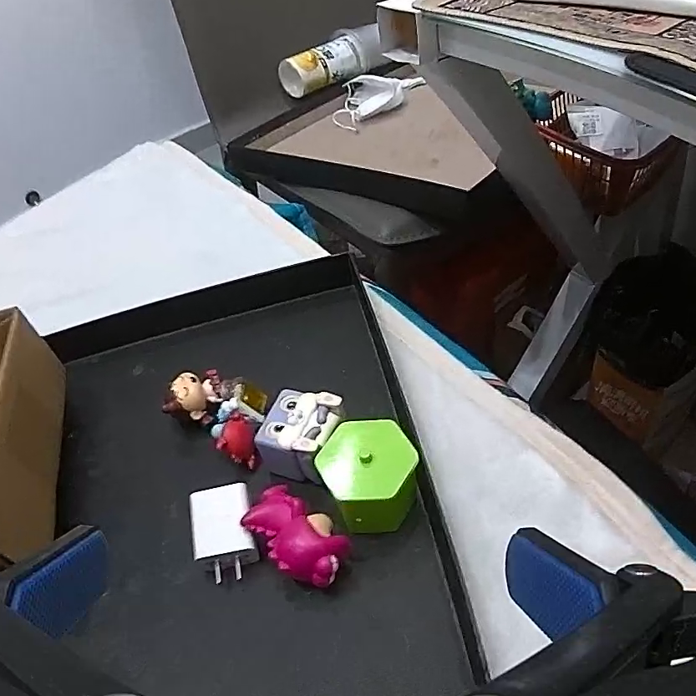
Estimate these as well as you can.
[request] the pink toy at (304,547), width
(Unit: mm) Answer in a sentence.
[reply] Edge to edge, the pink toy at (304,547) spans 35mm.
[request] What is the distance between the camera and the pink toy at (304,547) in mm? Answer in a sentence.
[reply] The distance between the camera and the pink toy at (304,547) comes out to 327mm.
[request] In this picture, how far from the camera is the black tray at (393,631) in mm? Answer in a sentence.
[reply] The camera depth at the black tray at (393,631) is 317mm.
